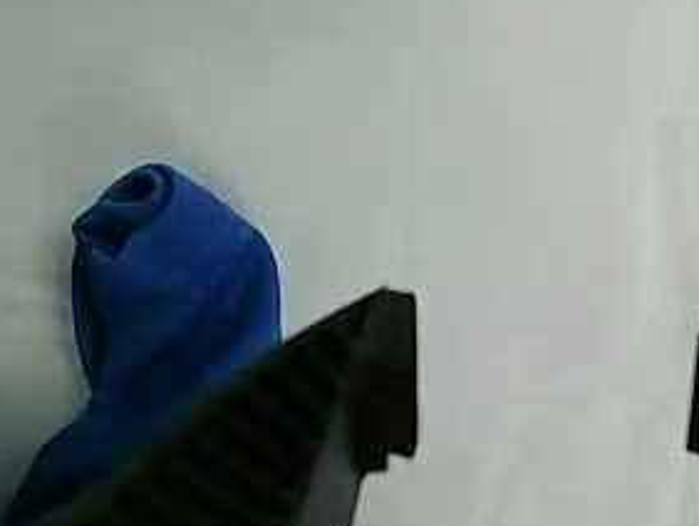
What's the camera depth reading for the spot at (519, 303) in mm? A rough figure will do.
229 mm

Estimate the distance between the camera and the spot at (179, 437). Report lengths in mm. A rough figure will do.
109 mm

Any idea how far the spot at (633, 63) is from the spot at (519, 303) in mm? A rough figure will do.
54 mm

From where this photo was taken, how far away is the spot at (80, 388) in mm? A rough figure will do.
256 mm

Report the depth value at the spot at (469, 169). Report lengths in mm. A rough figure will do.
227 mm

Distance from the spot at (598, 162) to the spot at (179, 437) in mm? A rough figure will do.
134 mm

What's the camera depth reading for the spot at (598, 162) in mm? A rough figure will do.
220 mm

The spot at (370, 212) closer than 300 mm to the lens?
yes

